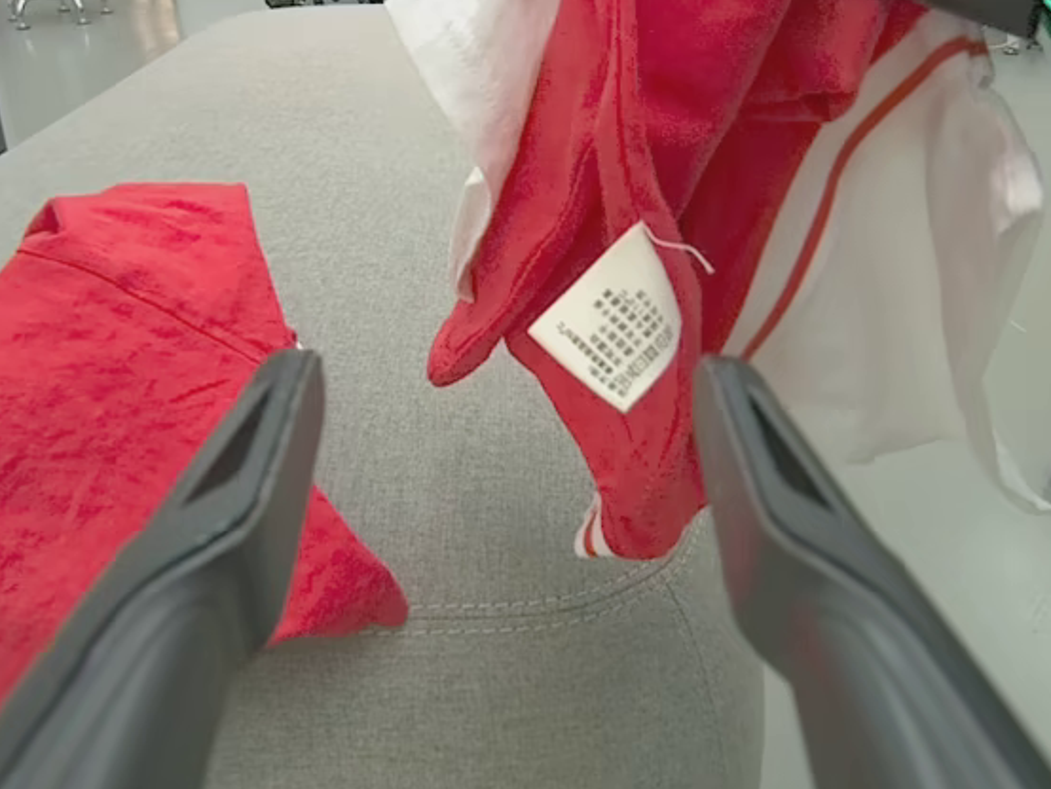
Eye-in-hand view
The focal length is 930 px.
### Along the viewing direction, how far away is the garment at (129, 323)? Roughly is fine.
The garment at (129, 323) sits about 317 millimetres away.

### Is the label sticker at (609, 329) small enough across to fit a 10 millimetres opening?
No

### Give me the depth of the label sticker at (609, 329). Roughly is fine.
Around 170 millimetres.

